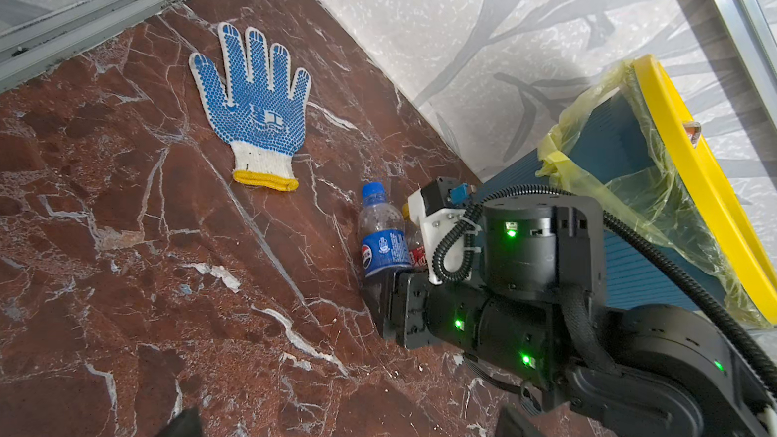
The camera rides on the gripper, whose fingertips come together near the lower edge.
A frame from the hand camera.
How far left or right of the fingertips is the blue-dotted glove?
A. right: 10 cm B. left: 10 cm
B. left: 10 cm

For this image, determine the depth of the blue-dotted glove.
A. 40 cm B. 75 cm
A. 40 cm

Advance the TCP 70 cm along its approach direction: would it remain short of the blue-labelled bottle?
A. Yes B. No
B. No

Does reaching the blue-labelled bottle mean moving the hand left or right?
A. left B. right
B. right

